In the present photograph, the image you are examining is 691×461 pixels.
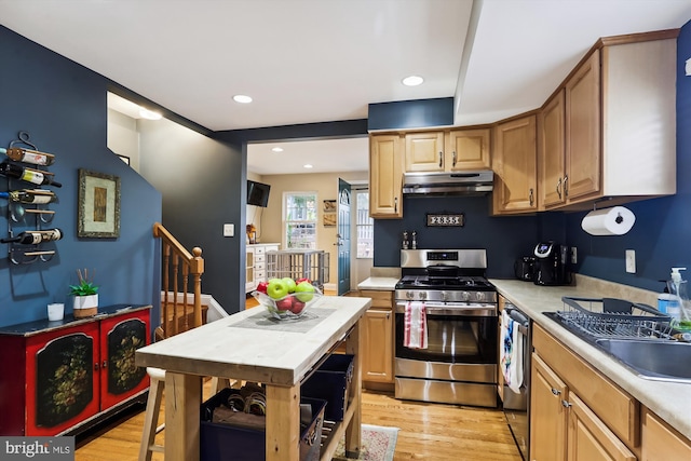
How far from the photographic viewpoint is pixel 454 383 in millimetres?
2734

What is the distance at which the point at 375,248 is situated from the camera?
11.6 feet

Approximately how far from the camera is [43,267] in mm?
2289

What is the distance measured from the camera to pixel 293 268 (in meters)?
6.86

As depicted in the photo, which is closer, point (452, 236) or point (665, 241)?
point (665, 241)

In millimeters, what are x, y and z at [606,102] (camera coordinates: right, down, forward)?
(1212, -597, 1660)

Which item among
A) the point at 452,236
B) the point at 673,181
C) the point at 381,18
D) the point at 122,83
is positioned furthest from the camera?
the point at 452,236

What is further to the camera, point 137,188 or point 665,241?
point 137,188

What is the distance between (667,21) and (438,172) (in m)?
1.69

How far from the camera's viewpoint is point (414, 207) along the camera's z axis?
346 centimetres

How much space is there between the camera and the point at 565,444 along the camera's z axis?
1.41 m

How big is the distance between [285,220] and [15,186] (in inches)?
231

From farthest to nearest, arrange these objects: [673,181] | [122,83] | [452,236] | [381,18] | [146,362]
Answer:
[452,236] > [122,83] > [381,18] > [673,181] > [146,362]

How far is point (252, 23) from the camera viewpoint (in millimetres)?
2006

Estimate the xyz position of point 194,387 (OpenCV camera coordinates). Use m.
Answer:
(-0.52, 0.54, 1.24)

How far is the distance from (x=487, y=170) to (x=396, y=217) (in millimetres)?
864

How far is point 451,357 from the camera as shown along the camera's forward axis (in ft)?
9.00

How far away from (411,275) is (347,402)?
1.73 meters

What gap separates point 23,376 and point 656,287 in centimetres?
327

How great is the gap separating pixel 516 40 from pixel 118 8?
2053mm

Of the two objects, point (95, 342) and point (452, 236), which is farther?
point (452, 236)

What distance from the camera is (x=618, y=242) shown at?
209cm

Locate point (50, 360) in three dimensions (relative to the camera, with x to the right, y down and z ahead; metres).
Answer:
(-1.67, 0.73, 2.02)
